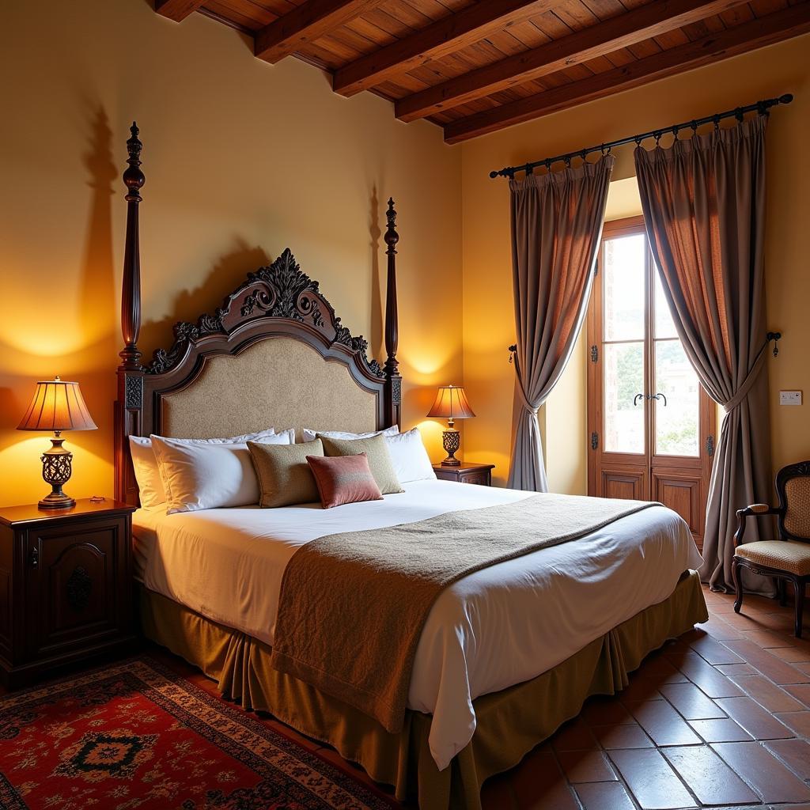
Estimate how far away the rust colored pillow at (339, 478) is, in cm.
336.9
